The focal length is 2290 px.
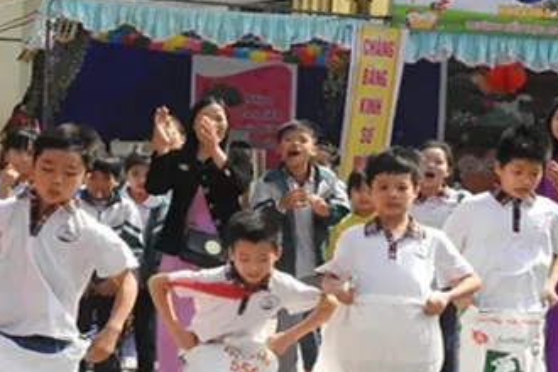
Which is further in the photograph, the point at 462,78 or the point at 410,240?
the point at 462,78

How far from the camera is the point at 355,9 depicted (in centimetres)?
2852

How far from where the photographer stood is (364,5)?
27.2 m

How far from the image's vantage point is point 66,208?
8.67 m

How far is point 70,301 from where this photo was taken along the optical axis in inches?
341

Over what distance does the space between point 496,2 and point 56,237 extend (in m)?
9.56

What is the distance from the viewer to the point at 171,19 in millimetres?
18337

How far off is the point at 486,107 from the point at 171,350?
8443 millimetres

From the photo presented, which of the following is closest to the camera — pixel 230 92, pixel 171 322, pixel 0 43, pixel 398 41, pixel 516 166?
pixel 171 322

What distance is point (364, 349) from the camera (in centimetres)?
910

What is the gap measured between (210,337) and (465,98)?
12230 millimetres

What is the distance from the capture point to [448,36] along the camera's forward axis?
17.8 m

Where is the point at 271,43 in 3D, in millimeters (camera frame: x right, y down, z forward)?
(-61, -1160, 18640)

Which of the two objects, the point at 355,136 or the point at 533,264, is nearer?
the point at 533,264

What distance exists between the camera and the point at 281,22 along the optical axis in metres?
18.7

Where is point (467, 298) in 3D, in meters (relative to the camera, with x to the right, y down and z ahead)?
(0.77, 0.46, 9.34)

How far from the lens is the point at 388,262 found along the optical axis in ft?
30.1

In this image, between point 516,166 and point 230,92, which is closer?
point 516,166

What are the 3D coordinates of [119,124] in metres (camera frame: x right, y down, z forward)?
(-1.44, -0.56, 20.70)

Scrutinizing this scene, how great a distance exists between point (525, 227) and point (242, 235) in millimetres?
2080

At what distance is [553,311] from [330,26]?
6758 mm

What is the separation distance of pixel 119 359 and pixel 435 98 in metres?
7.80

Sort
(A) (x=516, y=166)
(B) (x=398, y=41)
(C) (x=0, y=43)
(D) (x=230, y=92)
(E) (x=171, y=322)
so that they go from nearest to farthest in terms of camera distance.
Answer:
(E) (x=171, y=322)
(A) (x=516, y=166)
(B) (x=398, y=41)
(D) (x=230, y=92)
(C) (x=0, y=43)
